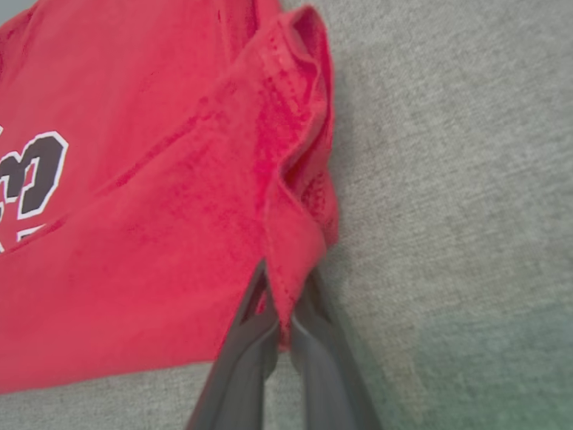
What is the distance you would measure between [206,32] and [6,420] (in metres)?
0.176

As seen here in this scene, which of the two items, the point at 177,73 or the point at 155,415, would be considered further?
the point at 177,73

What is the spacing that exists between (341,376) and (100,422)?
98 millimetres

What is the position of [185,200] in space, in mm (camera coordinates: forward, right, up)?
(116, -32, 5)

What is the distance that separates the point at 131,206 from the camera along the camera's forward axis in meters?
0.122

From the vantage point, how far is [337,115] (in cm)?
10.7

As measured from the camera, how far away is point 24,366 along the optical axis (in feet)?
0.458

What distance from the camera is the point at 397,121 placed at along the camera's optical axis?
9.7cm

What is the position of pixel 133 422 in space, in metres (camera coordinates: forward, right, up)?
(0.109, -0.048, -0.065)

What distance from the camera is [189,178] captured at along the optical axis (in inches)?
4.56

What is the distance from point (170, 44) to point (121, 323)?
0.106 meters

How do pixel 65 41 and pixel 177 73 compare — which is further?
pixel 65 41

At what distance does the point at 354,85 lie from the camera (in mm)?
107

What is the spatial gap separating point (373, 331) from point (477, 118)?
0.057m

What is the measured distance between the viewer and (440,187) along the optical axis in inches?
3.44

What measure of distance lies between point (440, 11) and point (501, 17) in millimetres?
16

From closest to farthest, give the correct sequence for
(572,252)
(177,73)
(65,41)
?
1. (572,252)
2. (177,73)
3. (65,41)

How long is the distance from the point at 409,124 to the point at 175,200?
0.241 ft

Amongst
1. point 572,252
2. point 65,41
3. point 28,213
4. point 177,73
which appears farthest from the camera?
point 65,41

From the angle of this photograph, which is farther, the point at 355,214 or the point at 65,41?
the point at 65,41

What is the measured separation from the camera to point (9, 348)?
14.8cm

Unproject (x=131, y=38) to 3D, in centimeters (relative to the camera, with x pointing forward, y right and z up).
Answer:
(15.9, -6.7, 7.7)

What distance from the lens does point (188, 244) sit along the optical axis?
115mm
